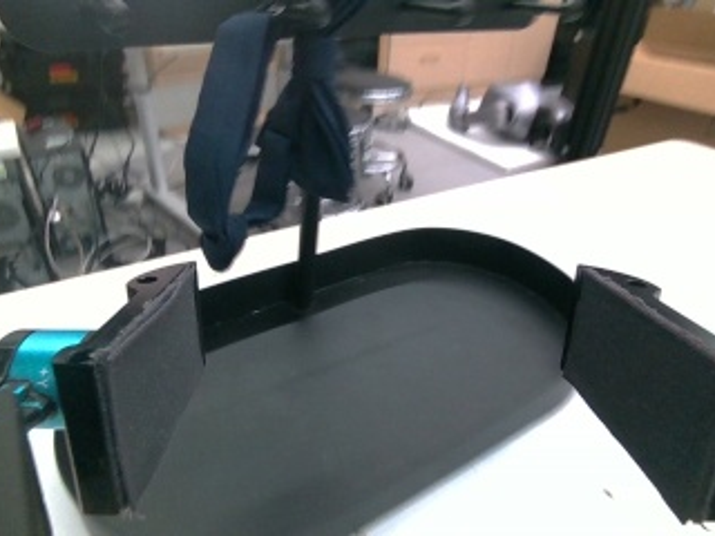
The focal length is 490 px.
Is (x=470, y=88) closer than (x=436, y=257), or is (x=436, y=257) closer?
(x=436, y=257)

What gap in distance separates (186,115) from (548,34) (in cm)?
262.7

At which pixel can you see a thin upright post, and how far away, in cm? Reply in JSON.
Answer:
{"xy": [307, 253], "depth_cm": 29.2}

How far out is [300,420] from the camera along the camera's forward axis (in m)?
0.25

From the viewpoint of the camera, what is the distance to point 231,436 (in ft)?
0.77

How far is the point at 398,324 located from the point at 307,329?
58 millimetres

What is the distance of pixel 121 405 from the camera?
65 millimetres

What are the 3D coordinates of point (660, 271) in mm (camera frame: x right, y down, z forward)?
(233, 3, 384)

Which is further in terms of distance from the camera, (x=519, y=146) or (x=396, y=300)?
(x=519, y=146)

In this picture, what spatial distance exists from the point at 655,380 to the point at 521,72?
11.958 feet

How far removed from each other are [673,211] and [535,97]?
2113 millimetres

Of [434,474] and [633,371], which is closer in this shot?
[633,371]

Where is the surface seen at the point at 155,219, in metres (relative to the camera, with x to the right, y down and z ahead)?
(-0.711, -0.168, 1.668)

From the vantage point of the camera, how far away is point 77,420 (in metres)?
0.06

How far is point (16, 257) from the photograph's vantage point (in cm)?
121.8

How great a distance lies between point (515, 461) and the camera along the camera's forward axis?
9.23 inches

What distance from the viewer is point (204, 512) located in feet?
0.67

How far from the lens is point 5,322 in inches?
12.30
